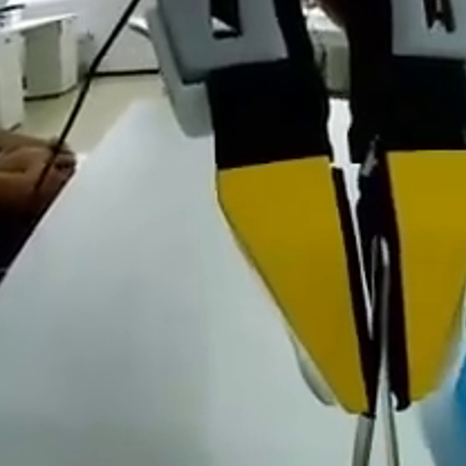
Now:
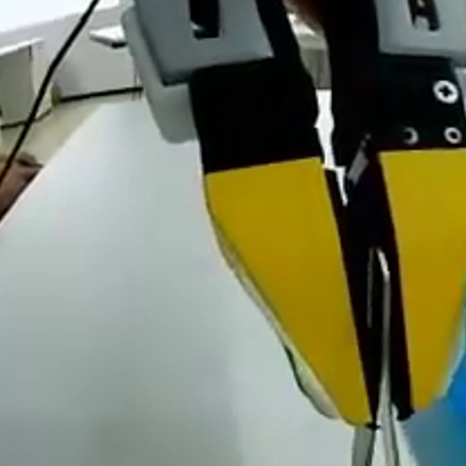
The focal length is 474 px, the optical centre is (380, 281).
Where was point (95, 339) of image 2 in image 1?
[147, 359]
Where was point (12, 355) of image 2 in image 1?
[62, 368]
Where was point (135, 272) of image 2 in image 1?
[183, 291]
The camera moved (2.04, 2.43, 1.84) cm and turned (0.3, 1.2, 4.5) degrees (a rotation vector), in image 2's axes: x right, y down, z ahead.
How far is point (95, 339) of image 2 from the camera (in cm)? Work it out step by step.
In image 1: (147, 359)
Lens distortion: too large to triangulate
Estimated depth ≈ 21.6 cm
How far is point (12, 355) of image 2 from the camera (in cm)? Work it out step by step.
In image 1: (62, 368)
Lens distortion: too large to triangulate
Estimated depth ≈ 19.5 cm
